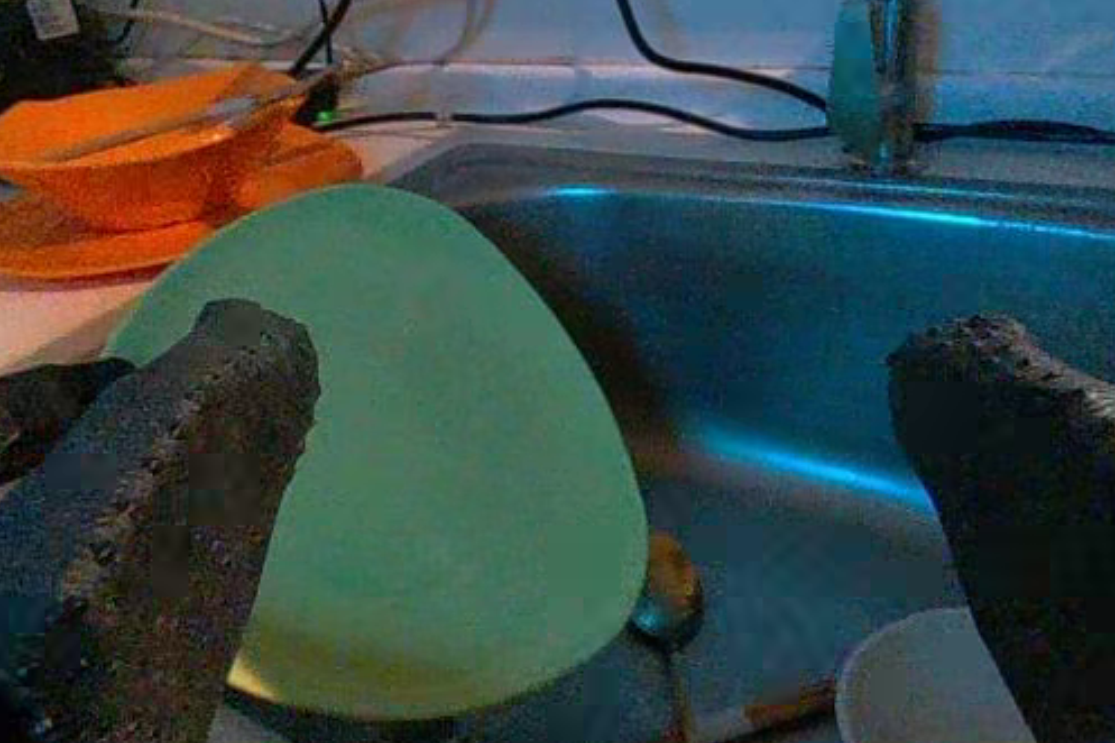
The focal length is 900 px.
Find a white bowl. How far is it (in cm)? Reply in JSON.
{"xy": [938, 739], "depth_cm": 33.0}
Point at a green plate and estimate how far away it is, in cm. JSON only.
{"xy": [461, 544], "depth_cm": 34.0}
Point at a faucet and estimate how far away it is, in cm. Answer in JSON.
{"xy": [873, 84], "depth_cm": 42.4}
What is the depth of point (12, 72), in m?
0.719
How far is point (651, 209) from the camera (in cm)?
48.0
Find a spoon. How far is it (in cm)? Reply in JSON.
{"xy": [669, 609], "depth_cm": 42.6}
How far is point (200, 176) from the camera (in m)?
0.474
